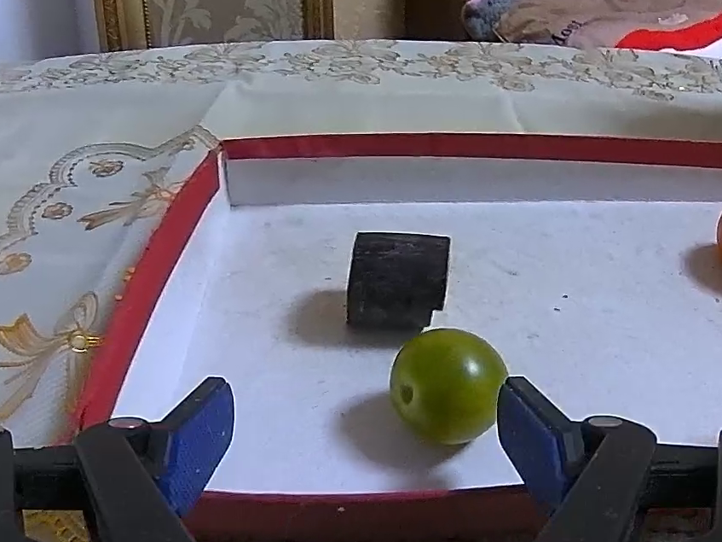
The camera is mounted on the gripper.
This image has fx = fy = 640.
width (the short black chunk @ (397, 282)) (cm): 3.3
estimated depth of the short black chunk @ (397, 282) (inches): 8.4
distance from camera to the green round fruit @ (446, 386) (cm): 17.1
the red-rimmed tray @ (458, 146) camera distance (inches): 11.8
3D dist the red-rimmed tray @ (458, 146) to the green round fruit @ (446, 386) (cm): 15.5
